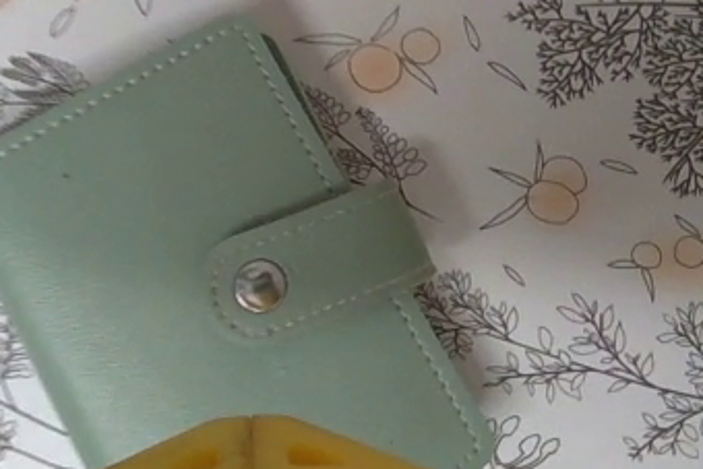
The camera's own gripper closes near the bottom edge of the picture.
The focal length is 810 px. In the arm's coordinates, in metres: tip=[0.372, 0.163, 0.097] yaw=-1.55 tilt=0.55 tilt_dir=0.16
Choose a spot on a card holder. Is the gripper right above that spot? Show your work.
Card holder: pixel (172, 255)
Spot straight below the gripper: (274, 365)
Gap right in the image: about -0.020 m
Gap up in the image: about 0.021 m
Image right, in the arm's axes = (cos(yaw), sin(yaw)) = (cos(-1.55), sin(-1.55)) = (0.021, -1.000)
Image up, in the arm's axes = (-sin(yaw), cos(yaw)) = (1.000, 0.021)
Move = gap right * image right + gap up * image up = -0.020 * (0.021, -1.000) + 0.021 * (1.000, 0.021) = (0.021, 0.020) m
Target = tip + move = (0.372, 0.163) + (0.021, 0.020) = (0.393, 0.183) m
Length of the move = sqrt(0.021^2 + 0.020^2) = 0.029 m
Lined up (within 0.02 m)? 0.029 >= 0.02, so no
